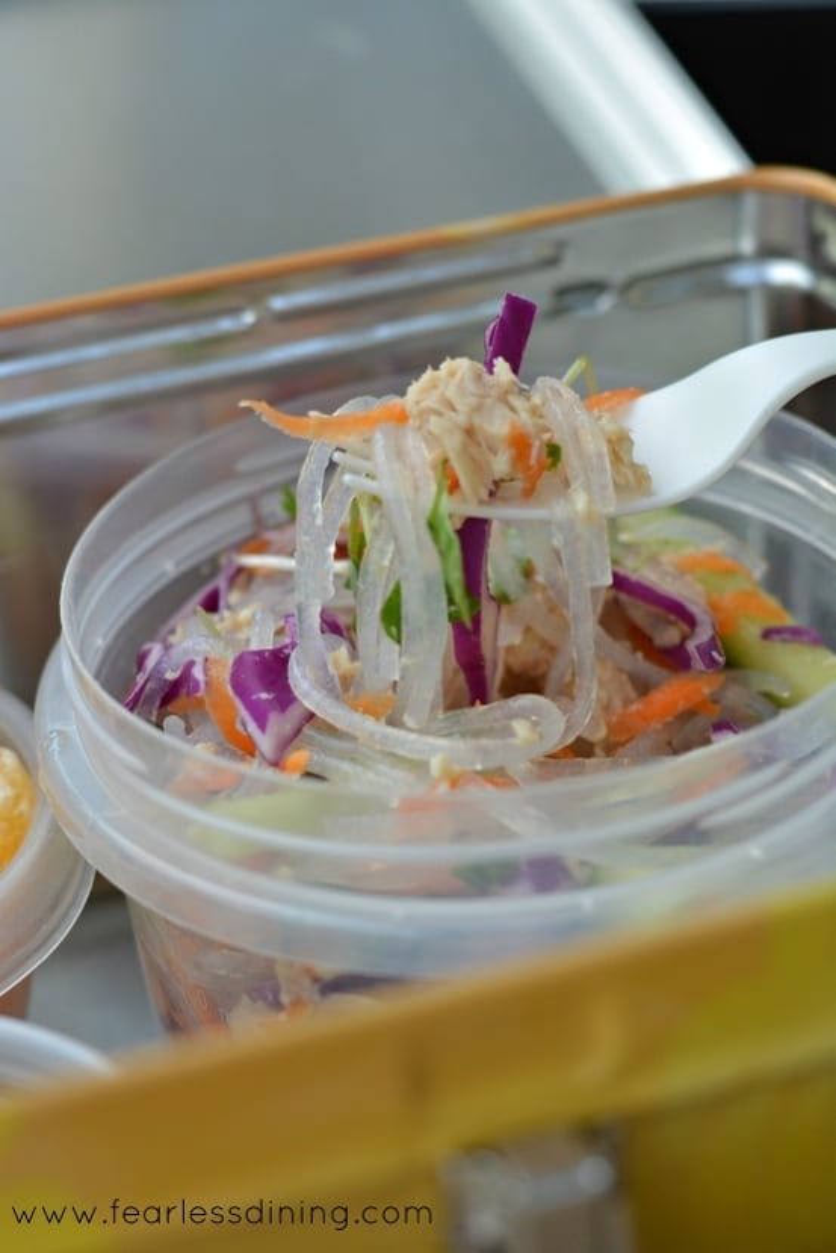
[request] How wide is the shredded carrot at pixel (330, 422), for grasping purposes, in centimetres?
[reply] 0.3 centimetres.
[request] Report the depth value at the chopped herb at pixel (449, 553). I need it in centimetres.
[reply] 32.1 centimetres.
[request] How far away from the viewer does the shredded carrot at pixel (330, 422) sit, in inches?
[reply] 12.9 inches.
